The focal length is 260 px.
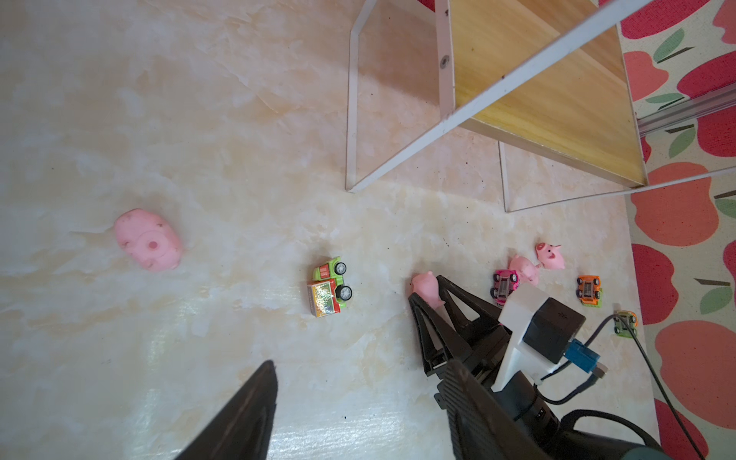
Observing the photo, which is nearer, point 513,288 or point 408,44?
point 513,288

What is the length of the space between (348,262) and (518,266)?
10.65 inches

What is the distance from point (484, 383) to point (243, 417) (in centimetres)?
22.7

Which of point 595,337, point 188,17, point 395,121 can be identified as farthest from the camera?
point 595,337

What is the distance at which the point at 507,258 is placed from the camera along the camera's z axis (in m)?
0.41

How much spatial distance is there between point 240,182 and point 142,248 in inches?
3.62

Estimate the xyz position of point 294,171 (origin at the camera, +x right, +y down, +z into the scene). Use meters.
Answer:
(-0.073, -0.054, 0.274)

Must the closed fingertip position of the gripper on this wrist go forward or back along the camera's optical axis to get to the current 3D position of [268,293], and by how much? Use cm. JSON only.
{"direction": "forward", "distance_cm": 14.9}

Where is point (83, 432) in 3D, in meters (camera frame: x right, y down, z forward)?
(-0.192, 0.134, 0.177)

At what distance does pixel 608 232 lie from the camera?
57.6 centimetres

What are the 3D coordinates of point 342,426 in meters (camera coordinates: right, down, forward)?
(-0.020, 0.186, 0.254)

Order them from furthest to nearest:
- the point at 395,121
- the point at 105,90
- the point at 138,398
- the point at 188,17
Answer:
the point at 395,121
the point at 188,17
the point at 105,90
the point at 138,398

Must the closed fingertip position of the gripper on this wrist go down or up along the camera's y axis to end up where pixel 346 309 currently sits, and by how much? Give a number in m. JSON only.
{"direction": "down", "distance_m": 0.034}

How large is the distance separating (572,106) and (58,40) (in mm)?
434

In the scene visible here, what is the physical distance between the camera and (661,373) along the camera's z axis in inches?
23.25

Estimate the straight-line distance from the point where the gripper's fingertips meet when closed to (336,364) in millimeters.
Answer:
187

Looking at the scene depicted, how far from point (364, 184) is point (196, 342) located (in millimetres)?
200

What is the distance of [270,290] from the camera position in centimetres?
24.5

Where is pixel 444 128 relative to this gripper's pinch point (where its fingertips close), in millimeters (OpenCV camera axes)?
(54, -111, 76)

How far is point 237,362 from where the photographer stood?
0.22 metres

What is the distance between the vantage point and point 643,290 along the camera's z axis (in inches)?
24.95

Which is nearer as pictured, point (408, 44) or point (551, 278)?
point (408, 44)

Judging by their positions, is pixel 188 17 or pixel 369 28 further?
pixel 369 28

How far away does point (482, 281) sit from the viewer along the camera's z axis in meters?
0.37

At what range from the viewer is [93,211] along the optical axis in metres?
0.20

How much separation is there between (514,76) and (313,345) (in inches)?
9.96

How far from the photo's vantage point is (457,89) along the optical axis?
162mm
